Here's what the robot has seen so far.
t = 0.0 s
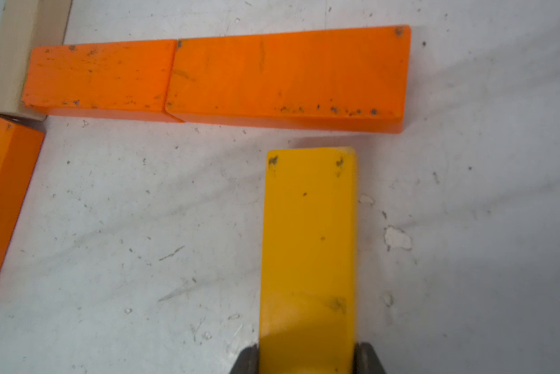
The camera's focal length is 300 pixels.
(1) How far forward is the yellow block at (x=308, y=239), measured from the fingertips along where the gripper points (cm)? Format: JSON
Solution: {"estimate_cm": 0.8}
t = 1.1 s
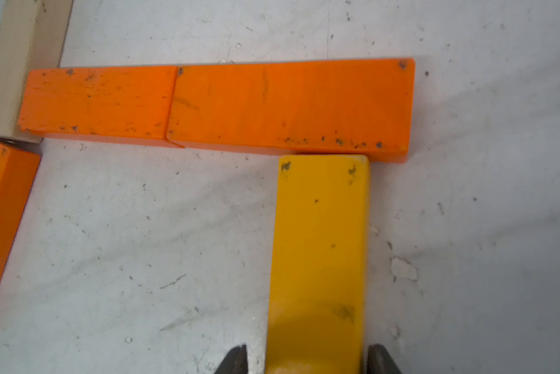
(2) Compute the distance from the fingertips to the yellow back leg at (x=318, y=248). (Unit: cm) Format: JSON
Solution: {"estimate_cm": 3.7}
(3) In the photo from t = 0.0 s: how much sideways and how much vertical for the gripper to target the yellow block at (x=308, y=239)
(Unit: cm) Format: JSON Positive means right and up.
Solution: {"right_cm": 0.0, "up_cm": 3.8}
